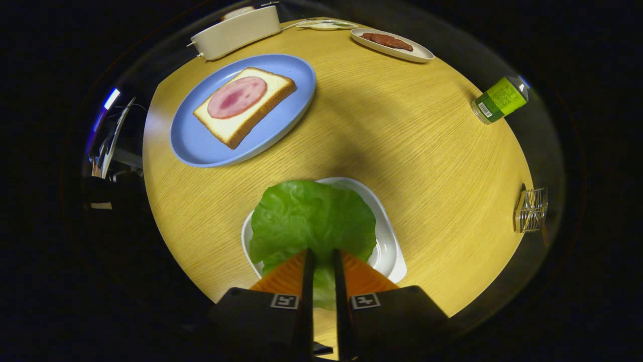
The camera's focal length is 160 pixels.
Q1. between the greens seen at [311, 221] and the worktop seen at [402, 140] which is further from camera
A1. The worktop is farther.

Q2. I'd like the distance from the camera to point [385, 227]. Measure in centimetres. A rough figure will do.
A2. Roughly 15 centimetres.

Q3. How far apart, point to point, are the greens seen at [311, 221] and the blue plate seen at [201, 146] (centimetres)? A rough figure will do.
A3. 17 centimetres or so.

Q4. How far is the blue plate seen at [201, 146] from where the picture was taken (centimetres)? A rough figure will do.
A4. Maybe 16 centimetres.

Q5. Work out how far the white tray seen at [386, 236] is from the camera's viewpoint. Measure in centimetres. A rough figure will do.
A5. 15 centimetres, roughly.

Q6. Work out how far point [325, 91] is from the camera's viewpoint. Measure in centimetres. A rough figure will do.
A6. About 18 centimetres from the camera.

